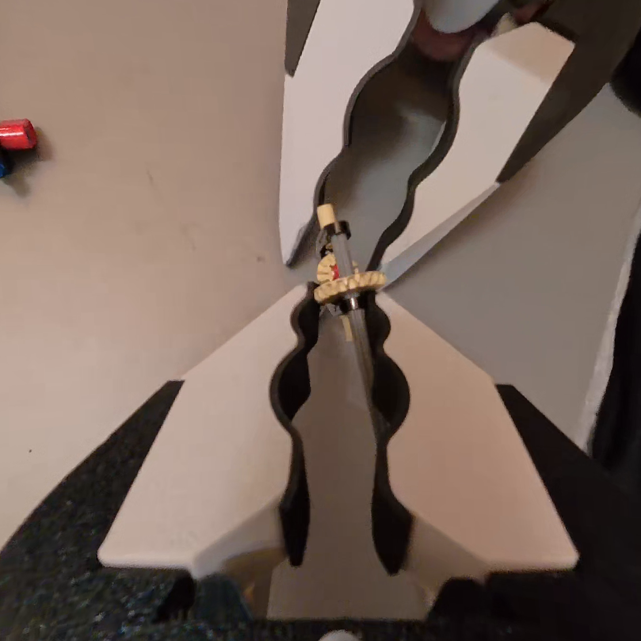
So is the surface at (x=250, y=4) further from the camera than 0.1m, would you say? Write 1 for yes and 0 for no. 1
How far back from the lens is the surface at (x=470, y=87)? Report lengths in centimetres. 13.7cm.
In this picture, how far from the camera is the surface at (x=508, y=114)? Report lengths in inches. 5.5in.
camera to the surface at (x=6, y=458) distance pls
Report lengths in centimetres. 15.7cm.
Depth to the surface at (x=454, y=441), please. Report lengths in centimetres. 8.0cm.
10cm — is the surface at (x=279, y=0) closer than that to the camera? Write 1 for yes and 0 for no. 0
